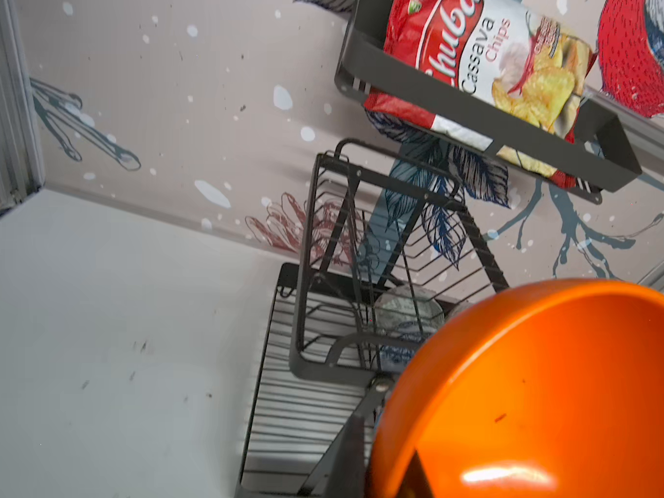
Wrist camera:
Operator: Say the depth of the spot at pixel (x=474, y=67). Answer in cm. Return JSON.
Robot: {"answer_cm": 35.3}
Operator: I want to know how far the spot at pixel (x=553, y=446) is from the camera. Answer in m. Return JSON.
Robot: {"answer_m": 0.118}
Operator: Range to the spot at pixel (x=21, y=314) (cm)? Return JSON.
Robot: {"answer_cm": 42.1}
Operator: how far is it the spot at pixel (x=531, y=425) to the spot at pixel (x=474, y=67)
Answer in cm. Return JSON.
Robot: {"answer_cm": 35.8}
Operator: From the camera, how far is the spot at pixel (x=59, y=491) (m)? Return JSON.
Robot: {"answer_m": 0.323}
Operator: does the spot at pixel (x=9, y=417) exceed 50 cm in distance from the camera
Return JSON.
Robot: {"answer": false}
